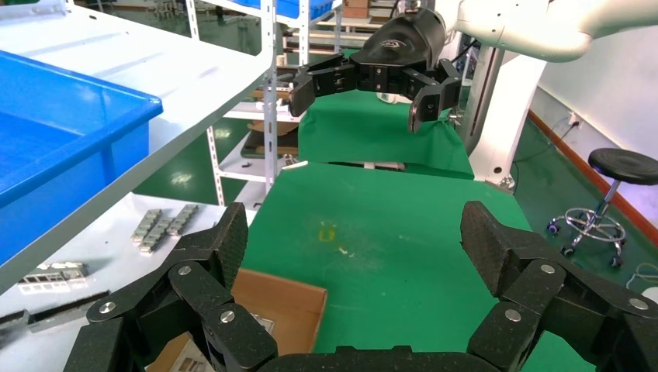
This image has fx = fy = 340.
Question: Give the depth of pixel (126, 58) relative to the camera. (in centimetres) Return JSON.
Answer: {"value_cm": 63.6}

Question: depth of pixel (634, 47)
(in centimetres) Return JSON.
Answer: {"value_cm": 236.3}

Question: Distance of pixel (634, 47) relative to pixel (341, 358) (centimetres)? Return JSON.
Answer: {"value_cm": 330.6}

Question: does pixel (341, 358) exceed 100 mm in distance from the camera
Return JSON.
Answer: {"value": false}

